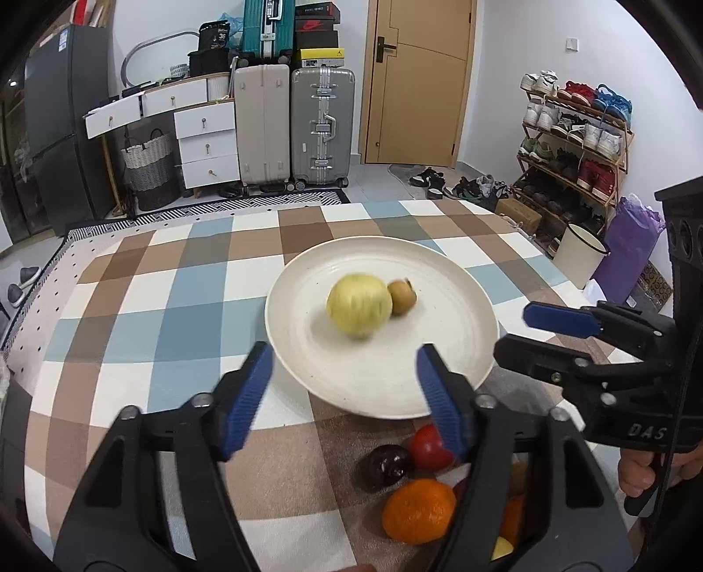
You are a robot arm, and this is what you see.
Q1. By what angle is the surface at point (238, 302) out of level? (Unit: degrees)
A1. 0°

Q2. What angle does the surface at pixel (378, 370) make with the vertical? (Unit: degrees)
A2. 89°

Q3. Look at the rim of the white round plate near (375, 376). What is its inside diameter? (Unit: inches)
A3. 7 inches

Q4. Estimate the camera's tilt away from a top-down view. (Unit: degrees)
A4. 47°

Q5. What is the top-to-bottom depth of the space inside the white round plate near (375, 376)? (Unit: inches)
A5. 1 inch

